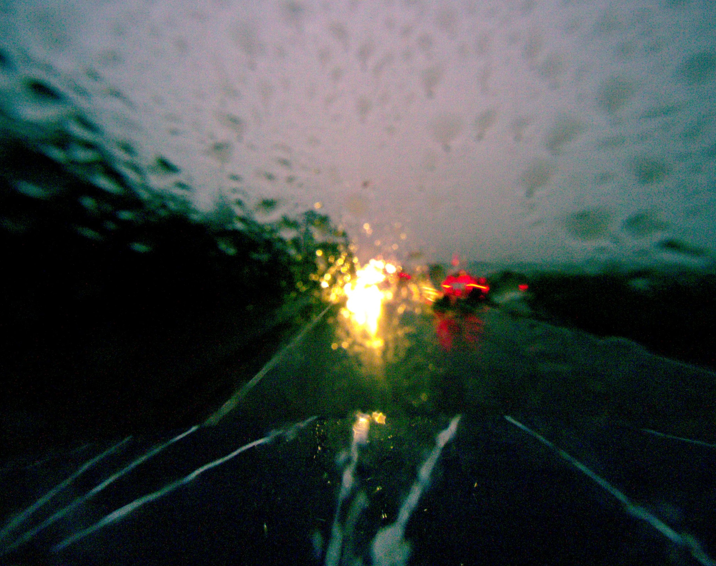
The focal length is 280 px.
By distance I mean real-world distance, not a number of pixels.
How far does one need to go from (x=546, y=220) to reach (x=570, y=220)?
0.16 meters

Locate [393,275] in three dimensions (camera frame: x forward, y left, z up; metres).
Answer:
(32.89, -4.06, 0.93)

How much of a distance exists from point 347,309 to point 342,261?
47900mm

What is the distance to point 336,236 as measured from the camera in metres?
55.5

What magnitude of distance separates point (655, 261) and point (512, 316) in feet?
33.7

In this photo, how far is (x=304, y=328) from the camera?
8.99m

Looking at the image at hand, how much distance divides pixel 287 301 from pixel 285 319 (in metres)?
7.31

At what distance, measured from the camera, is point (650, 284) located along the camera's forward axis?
3857cm

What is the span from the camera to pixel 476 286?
951 cm

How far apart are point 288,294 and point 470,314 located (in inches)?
780

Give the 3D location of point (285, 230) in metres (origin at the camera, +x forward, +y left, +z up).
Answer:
(39.86, 10.29, 7.47)

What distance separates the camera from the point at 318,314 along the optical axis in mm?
11619

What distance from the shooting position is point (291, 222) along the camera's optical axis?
39.9m

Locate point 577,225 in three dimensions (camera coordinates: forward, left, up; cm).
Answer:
(220, -175, 46)

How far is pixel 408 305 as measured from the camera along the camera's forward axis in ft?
44.0

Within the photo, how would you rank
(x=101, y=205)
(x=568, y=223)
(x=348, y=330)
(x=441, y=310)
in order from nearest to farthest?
1. (x=568, y=223)
2. (x=348, y=330)
3. (x=101, y=205)
4. (x=441, y=310)

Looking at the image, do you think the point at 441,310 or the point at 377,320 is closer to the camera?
the point at 377,320

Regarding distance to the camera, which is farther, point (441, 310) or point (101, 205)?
point (441, 310)

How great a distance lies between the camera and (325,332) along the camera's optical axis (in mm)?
7982

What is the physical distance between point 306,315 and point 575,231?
1089 cm

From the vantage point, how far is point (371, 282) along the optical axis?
30.8m

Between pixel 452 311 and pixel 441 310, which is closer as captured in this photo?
pixel 452 311

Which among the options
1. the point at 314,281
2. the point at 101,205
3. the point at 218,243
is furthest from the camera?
the point at 314,281
